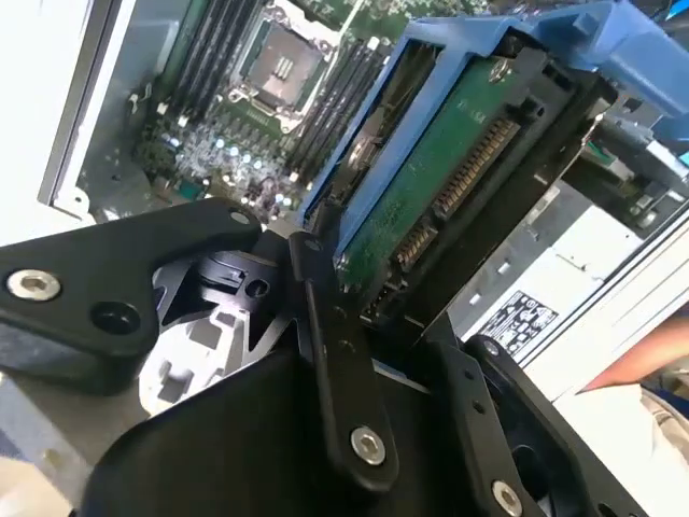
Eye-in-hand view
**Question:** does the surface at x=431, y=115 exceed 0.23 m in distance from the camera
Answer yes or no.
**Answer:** no

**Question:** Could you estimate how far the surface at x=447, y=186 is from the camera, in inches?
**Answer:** That's 3.9 in.

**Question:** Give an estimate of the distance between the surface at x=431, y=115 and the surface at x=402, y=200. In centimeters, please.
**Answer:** Straight line: 2.4 cm.

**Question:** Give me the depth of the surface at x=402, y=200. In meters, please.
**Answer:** The depth is 0.115 m.

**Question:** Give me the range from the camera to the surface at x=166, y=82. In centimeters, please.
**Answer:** 39.8 cm from the camera.

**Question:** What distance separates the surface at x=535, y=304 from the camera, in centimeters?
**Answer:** Around 36.1 cm.

